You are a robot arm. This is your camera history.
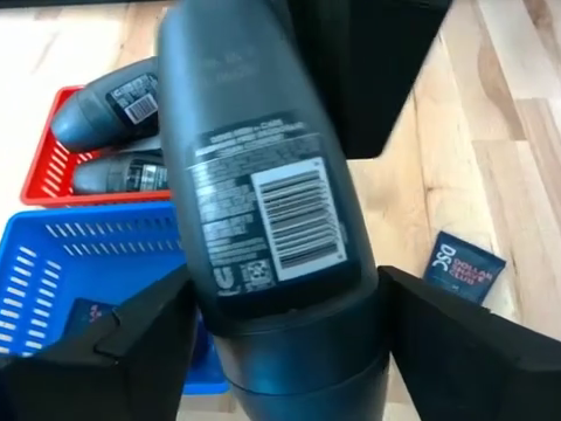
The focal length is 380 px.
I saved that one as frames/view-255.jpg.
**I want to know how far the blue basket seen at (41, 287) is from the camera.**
9.4 in

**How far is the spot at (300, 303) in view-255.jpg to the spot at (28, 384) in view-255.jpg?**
2.1 in

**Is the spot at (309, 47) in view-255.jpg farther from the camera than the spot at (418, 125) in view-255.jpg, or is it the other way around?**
the spot at (418, 125) in view-255.jpg

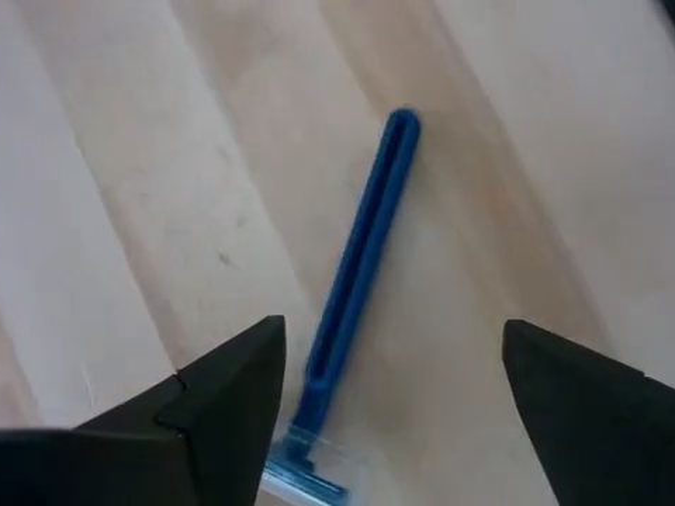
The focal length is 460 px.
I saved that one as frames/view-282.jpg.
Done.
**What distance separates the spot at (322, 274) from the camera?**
5.2 in

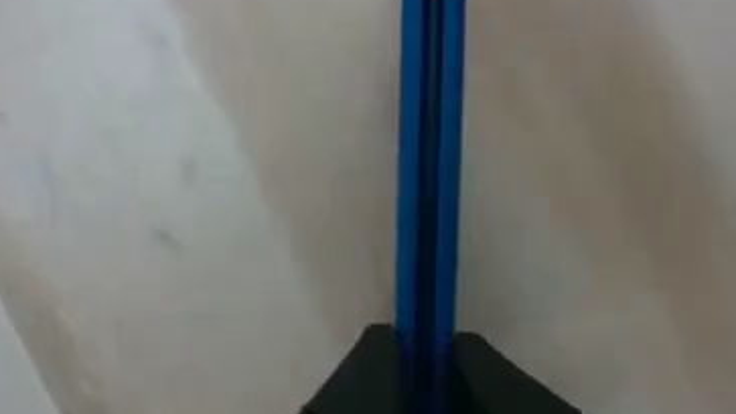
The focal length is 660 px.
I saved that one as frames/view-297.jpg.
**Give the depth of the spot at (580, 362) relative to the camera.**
4.0 in

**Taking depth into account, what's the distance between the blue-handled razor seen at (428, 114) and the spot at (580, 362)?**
1.8 in

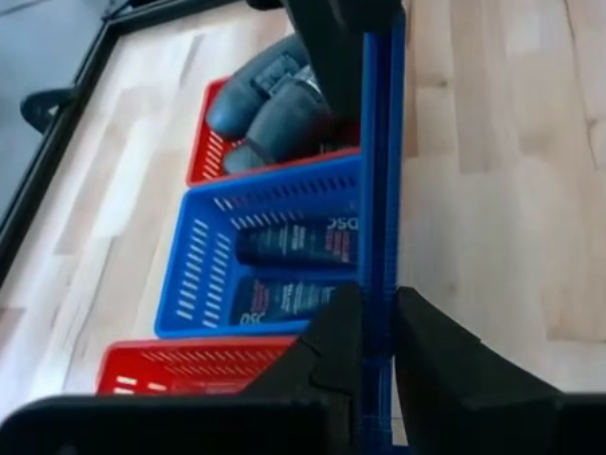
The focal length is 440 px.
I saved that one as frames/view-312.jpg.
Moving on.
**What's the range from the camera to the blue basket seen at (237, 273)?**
13.1 in

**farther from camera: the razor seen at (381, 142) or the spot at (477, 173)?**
the spot at (477, 173)

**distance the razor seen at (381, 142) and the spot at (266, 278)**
8.9 in

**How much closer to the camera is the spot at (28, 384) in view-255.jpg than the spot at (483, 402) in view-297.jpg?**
1.7 in

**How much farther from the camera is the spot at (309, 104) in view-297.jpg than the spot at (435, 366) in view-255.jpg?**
1.0 in

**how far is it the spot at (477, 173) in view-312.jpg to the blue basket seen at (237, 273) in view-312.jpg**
7.5 in

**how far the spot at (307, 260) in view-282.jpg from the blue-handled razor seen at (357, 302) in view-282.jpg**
0.8 in

